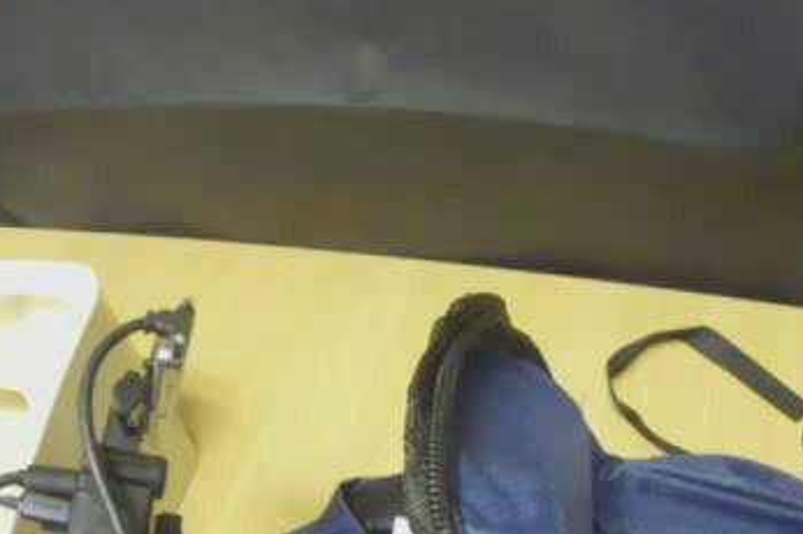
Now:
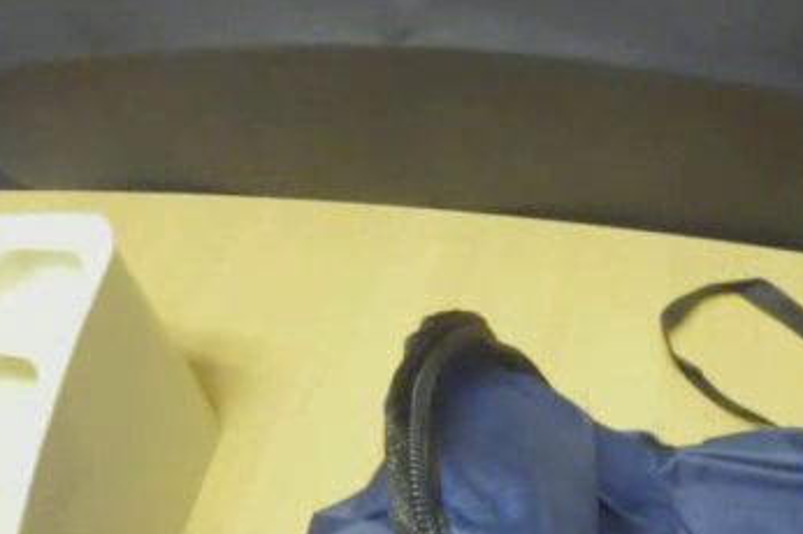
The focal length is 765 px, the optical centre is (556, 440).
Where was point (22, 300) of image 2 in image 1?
[16, 339]
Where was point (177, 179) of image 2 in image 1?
[167, 224]
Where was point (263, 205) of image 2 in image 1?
[246, 250]
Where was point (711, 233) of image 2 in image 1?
[659, 282]
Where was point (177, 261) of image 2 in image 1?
[159, 307]
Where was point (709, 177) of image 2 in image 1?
[654, 228]
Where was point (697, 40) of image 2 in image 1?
[635, 100]
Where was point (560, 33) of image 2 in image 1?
[509, 95]
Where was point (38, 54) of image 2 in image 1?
[38, 102]
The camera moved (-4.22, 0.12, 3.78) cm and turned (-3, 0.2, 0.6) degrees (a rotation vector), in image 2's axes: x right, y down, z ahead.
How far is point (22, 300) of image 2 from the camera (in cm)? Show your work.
In image 1: (16, 339)
Lens distortion: too large to triangulate
Depth by eye ≈ 34.5 cm
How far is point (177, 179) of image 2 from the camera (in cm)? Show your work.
In image 1: (167, 224)
Lens distortion: too large to triangulate
Depth by eye ≈ 65.8 cm
